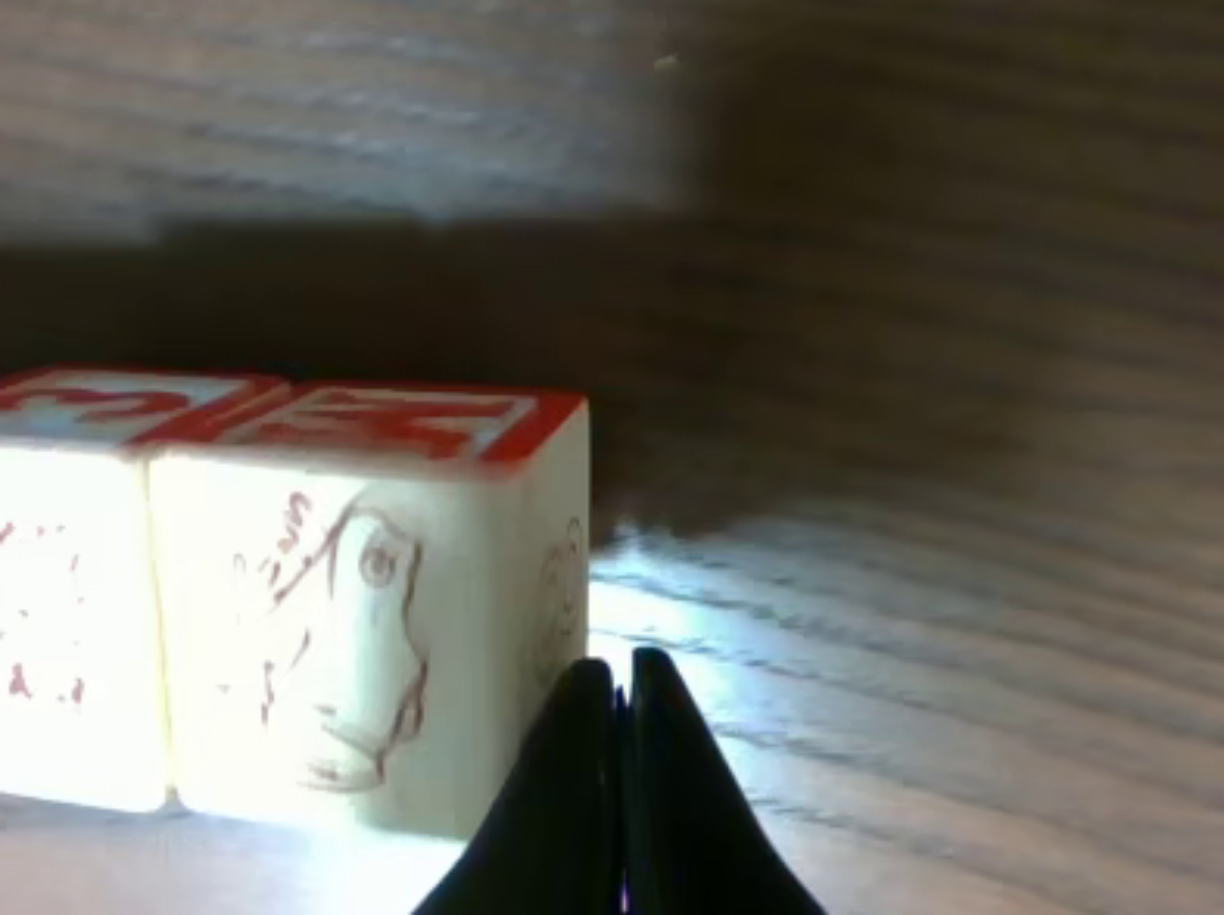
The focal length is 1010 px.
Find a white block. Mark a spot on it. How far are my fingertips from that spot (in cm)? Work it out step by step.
Where the fingertips would meet: at (593, 740), depth ≈ 9.5 cm
White block: at (372, 549), depth ≈ 8.1 cm
Forward = object depth − fingertip depth = 8.1 − 9.5 = -1.4 cm
Right of the fingertips ≈ -1.8 cm
Down from the fingertips ≈ -2.1 cm
Distance = √(forward² + right² + down²) = √((-1.4)² + (-1.8)² + (-2.1)²) = 3.1 cm
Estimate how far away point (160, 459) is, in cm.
8.3
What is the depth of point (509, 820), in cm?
6.5
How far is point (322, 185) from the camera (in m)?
0.106
